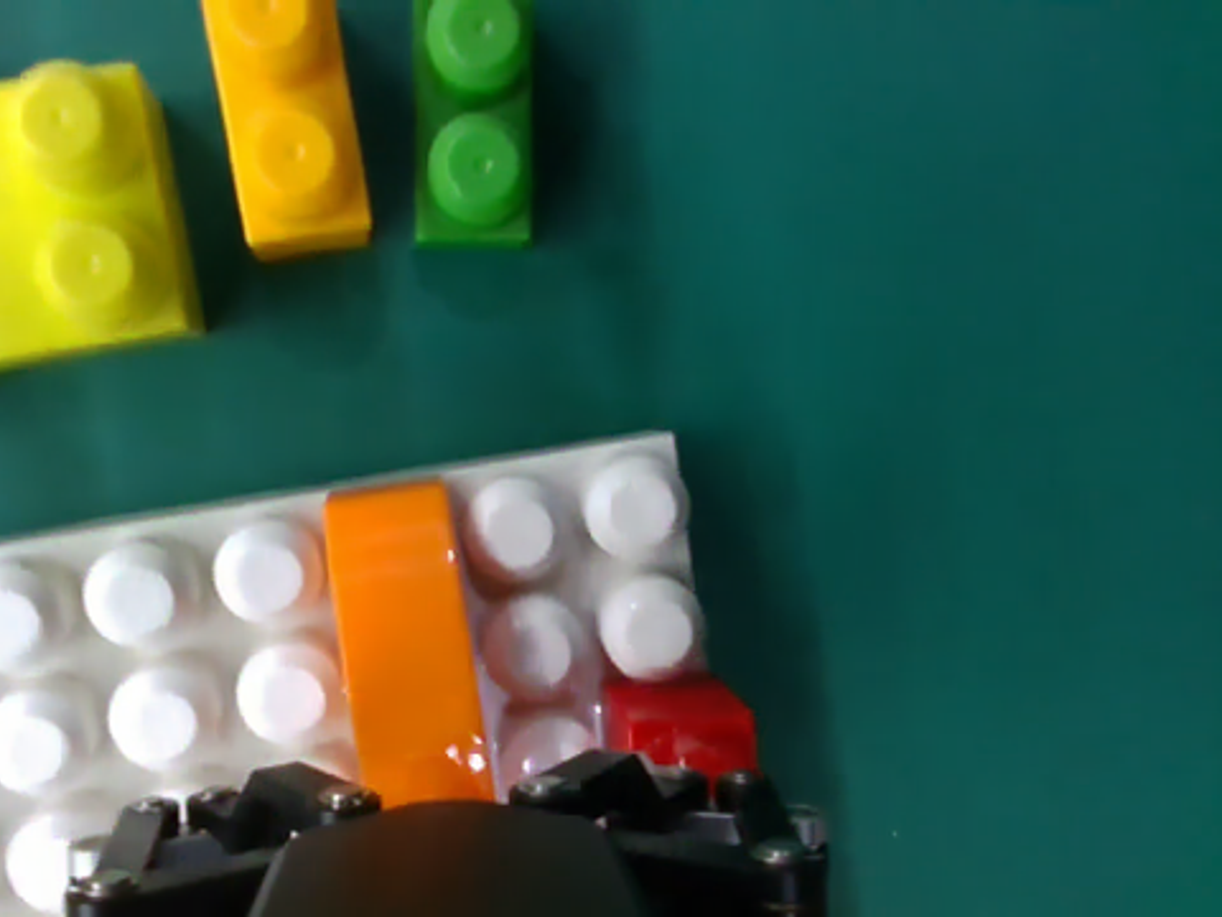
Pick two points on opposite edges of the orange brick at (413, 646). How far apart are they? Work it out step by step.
True size ≈ 3.1 cm
Opposite edges: (344, 656), (470, 638)
Size in pixels = √((470 - 344)² + (656 - 638)²) = 127 px
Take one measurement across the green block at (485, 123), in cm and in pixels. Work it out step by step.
True size ≈ 2.9 cm
Opposite edges: (418, 123), (530, 123)
Size in pixels = 530 - 418 = 112 px
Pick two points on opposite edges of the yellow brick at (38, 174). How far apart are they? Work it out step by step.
True size ≈ 6.4 cm
Opposite edges: (19, 76), (75, 353)
Size in pixels = √((75 - 19)² + (353 - 76)²) = 283 px
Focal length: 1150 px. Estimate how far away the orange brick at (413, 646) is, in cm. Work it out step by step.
Depth = focal length · true size / size in pixels = 1150 · 3.1 / 127 = 28.1 cm
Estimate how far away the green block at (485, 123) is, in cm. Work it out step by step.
Depth = focal length · true size / size in pixels = 1150 · 2.9 / 112 = 29.8 cm
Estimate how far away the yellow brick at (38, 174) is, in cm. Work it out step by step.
Depth = focal length · true size / size in pixels = 1150 · 6.4 / 283 = 26.0 cm
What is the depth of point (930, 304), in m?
0.34
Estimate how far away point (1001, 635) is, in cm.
34.7
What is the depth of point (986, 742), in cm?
35.0
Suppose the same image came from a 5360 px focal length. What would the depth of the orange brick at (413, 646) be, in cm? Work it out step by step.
Depth = focal length · true size / size in pixels = 5360 · 3.1 / 127 = 130.8 cm
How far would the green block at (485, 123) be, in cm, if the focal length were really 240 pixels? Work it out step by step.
Depth = focal length · true size / size in pixels = 240 · 2.9 / 112 = 6.2 cm
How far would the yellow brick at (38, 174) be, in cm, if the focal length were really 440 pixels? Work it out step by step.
Depth = focal length · true size / size in pixels = 440 · 6.4 / 283 = 10.0 cm
